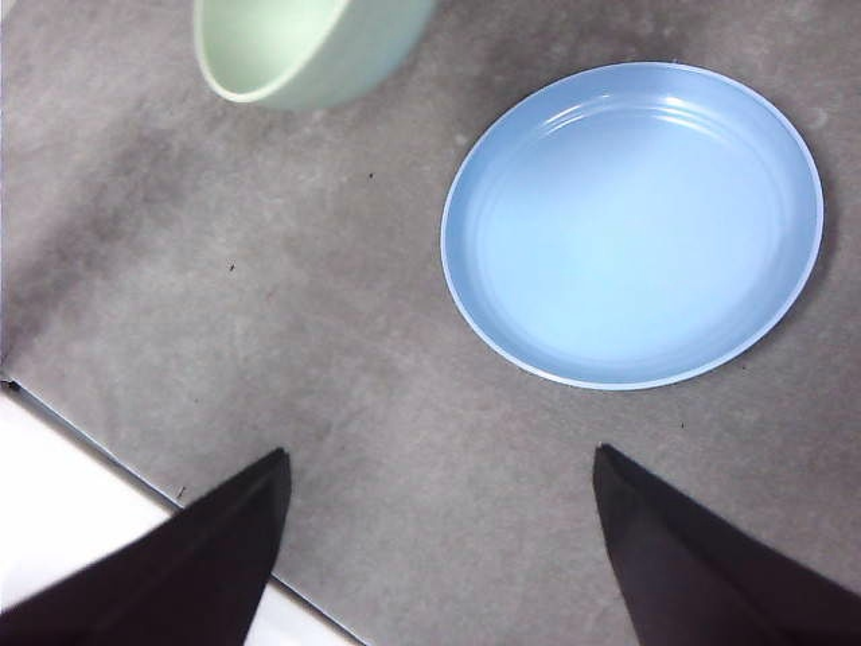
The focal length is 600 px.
left or right from the gripper to the blue plate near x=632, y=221: Right
the blue plate along-axis distance ahead of gripper: 10 inches
